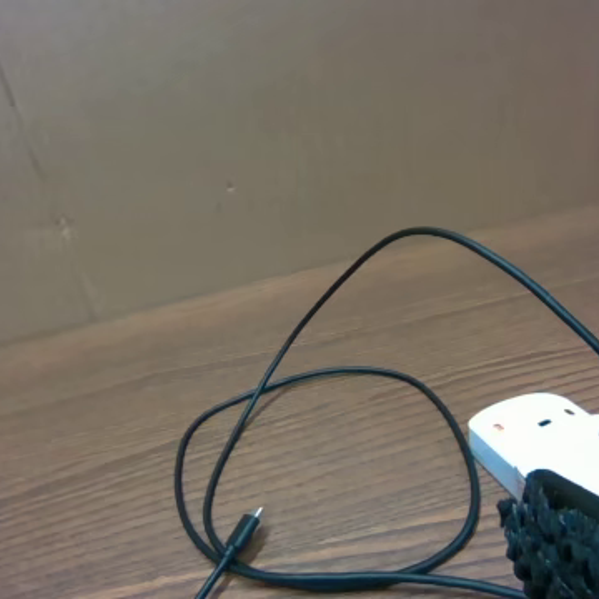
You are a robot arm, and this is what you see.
- fingers to the power strip near (536, 433) forward along the approach axis: 170 millimeters
- required lateral move for the power strip near (536, 433): Right
